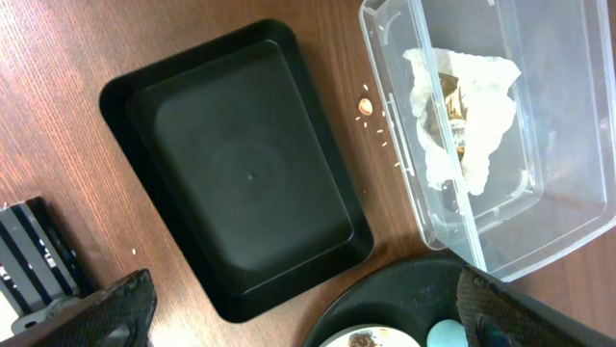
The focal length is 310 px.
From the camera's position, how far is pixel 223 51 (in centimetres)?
31.2

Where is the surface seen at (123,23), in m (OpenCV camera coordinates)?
(-0.176, -0.143, 0.293)

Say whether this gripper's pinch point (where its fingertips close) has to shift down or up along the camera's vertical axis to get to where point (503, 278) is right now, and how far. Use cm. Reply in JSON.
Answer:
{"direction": "down", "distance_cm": 7.3}

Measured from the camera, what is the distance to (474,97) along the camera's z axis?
369mm

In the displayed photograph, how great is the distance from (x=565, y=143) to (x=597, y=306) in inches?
13.54

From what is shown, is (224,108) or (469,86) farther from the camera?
(469,86)

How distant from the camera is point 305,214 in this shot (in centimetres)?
36.9

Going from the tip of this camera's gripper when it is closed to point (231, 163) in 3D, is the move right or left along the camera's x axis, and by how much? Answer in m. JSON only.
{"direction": "left", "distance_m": 0.083}

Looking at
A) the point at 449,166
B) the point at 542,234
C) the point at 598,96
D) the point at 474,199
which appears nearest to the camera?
the point at 449,166

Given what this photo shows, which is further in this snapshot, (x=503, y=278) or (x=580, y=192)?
(x=580, y=192)

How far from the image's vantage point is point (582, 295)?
1.657 feet

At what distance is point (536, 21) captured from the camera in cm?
35.1

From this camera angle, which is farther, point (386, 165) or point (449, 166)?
point (386, 165)

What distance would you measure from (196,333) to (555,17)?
0.529 metres

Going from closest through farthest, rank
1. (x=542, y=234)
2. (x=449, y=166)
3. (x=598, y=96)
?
1. (x=449, y=166)
2. (x=598, y=96)
3. (x=542, y=234)

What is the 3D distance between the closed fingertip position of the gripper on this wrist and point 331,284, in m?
0.317

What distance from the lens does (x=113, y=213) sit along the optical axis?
32.0 centimetres

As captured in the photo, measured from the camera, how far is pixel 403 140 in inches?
14.79

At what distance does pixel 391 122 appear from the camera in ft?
1.219

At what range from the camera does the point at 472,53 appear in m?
0.378

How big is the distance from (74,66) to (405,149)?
0.356 metres

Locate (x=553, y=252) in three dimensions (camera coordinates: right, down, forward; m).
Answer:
(0.263, 0.083, 0.332)

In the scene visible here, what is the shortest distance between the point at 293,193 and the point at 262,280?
11.1 cm

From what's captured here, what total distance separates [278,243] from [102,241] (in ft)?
0.608

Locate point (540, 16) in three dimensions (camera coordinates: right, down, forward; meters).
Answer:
(0.259, -0.176, 0.346)

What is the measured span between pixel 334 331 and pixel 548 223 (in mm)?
296

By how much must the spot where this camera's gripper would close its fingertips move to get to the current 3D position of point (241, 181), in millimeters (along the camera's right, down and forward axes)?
(-74, -26, 250)
